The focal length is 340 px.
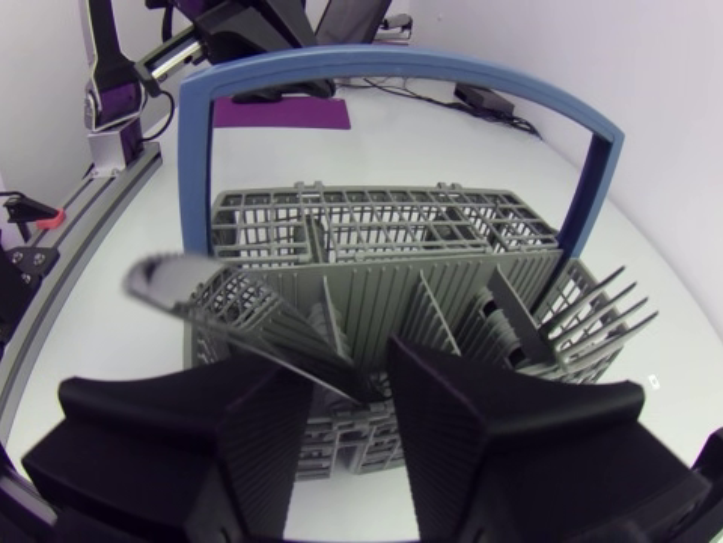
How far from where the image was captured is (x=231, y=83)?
8.9 cm

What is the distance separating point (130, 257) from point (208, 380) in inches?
13.15

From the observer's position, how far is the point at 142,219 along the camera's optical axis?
35.8 cm

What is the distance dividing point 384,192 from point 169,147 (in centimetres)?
50.1

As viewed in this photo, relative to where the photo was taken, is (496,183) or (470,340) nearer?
(470,340)

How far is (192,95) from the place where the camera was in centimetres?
8.7

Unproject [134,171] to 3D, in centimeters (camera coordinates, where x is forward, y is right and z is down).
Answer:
(38.3, -31.3, -13.5)

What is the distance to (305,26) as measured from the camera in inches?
6.50

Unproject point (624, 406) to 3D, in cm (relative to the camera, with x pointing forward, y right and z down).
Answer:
(3.6, 3.8, 2.0)

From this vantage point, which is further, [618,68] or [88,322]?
[618,68]

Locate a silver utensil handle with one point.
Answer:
(175,281)

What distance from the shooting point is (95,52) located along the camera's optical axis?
260mm

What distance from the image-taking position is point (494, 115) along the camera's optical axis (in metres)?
0.90

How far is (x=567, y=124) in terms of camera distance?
0.73 metres

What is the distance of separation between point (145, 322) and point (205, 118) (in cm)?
23.3

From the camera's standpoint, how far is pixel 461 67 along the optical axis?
101 mm

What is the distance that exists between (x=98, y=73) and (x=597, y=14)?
100.8cm
